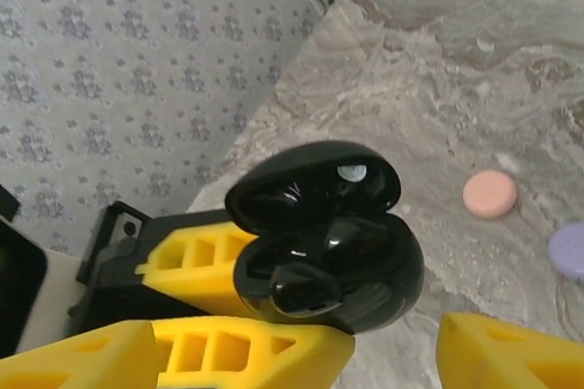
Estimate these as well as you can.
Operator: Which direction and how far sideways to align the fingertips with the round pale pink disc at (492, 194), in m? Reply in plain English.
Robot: Lining my fingers up with the round pale pink disc at (492, 194) takes a sideways move of 0.193 m right.
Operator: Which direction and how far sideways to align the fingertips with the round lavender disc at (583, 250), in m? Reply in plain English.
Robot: Lining my fingers up with the round lavender disc at (583, 250) takes a sideways move of 0.235 m right.
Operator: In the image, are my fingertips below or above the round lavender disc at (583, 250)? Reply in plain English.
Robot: In the image, the fingertips are below the round lavender disc at (583, 250).
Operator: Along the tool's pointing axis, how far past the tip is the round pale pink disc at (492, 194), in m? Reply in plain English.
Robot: The along-axis distance from the fingertips to the round pale pink disc at (492, 194) works out to 0.320 m.
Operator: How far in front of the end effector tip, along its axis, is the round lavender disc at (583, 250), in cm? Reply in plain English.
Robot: Projected onto the approach axis, the distance from the fingertips to the round lavender disc at (583, 250) comes to 23.7 cm.
